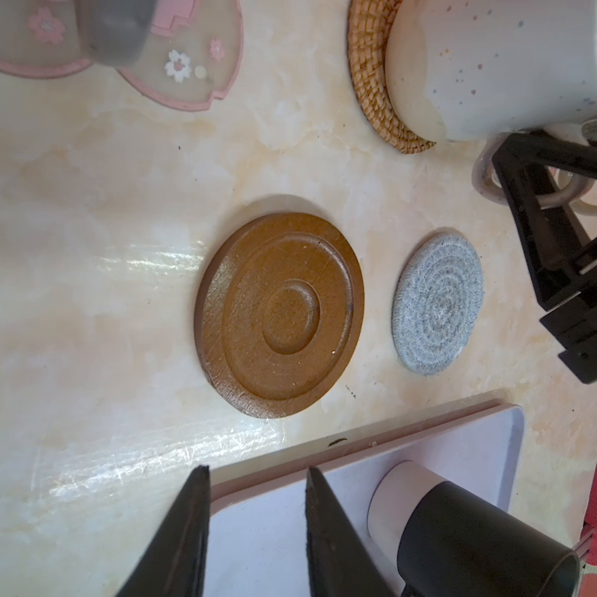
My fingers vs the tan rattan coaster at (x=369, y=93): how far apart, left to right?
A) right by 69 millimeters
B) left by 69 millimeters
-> A)
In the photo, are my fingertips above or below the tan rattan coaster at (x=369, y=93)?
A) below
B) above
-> A)
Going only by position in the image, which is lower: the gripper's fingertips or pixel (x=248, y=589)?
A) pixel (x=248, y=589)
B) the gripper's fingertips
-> A)
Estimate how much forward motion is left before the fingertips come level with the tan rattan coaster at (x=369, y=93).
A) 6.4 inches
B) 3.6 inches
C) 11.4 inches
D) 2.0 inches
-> A)
